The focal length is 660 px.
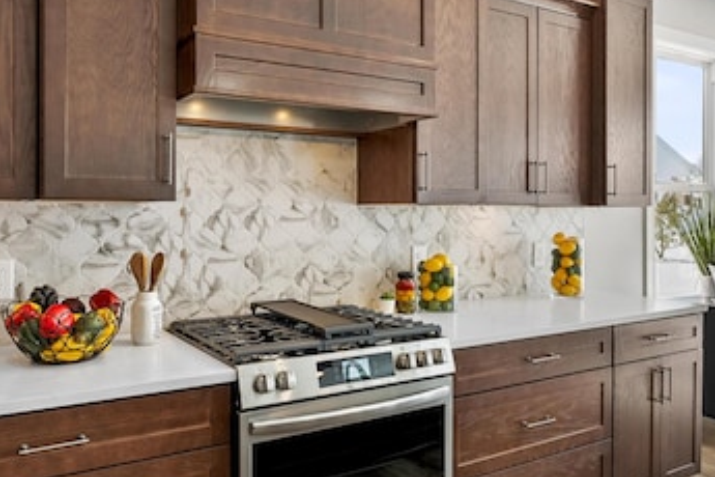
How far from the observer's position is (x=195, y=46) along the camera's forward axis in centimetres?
195

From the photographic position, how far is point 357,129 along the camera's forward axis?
2.74 m

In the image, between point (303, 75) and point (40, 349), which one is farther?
point (303, 75)

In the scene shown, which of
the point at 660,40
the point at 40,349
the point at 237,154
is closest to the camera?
the point at 40,349

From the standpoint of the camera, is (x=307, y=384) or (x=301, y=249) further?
(x=301, y=249)

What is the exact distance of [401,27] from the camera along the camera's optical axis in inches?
94.5

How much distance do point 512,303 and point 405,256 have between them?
0.58 meters

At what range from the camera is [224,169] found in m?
2.54

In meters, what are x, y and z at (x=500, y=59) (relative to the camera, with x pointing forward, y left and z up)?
(2.95, -0.62, 0.79)

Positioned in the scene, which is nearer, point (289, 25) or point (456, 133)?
point (289, 25)

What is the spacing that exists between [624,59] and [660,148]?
1110mm

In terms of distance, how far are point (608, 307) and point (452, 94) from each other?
120 centimetres

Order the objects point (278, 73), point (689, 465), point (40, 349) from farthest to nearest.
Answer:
point (689, 465) → point (278, 73) → point (40, 349)

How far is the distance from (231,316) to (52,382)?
2.99 ft

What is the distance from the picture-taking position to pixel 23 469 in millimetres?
1527

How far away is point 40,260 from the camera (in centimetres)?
216

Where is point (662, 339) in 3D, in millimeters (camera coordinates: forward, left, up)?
(3027, -1328, -440)

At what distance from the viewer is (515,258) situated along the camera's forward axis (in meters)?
3.48

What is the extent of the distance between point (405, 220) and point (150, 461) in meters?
1.70

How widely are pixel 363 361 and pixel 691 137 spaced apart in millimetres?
3380

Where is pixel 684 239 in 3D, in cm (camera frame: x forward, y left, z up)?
(411, -194, 0)

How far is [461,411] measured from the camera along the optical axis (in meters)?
2.35

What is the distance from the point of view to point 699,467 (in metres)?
3.31
